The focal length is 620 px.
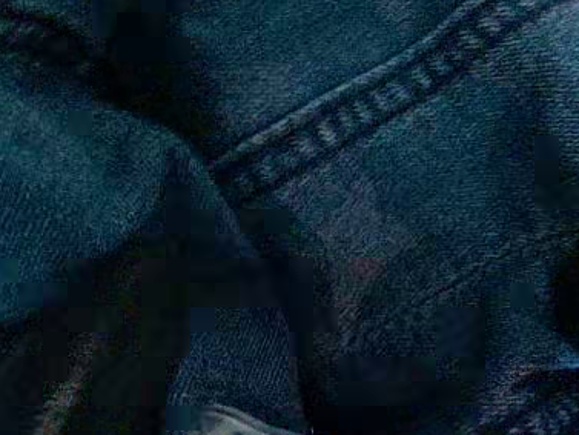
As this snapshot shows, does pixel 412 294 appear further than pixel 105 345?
Yes

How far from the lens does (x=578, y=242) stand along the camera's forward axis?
0.098 meters

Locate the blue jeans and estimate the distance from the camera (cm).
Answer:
[384,174], 10.6 cm

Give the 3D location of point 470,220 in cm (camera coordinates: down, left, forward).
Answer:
(0.1, -3.1, 10.5)

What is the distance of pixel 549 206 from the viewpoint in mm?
101

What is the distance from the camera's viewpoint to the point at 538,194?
10.2 centimetres

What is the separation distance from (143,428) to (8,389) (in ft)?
0.072

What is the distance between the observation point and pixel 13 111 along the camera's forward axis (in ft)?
0.261

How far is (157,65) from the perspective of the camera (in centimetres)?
10.3

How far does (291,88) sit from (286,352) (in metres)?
0.045

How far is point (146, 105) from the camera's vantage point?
105 millimetres

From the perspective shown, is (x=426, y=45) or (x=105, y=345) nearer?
(x=105, y=345)

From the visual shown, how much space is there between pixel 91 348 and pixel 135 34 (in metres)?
0.053

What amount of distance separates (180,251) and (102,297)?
0.021 meters

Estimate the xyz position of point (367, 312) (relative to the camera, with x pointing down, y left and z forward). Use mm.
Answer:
(16, -14, 106)

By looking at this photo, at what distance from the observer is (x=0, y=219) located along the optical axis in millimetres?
82

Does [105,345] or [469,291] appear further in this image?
[469,291]

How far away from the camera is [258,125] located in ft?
0.344
